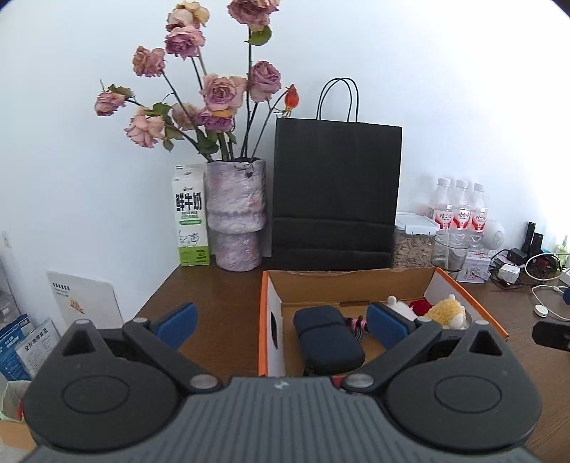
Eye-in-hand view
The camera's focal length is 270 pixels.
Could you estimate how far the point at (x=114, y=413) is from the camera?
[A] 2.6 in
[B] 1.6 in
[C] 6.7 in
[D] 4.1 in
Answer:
[B]
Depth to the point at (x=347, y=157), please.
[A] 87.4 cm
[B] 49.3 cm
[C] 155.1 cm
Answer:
[B]
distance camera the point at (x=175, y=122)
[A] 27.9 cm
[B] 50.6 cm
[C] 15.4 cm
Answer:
[B]
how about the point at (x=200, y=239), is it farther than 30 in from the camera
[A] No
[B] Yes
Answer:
[A]
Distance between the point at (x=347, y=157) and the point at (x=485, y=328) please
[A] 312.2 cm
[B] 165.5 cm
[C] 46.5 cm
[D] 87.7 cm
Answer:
[C]
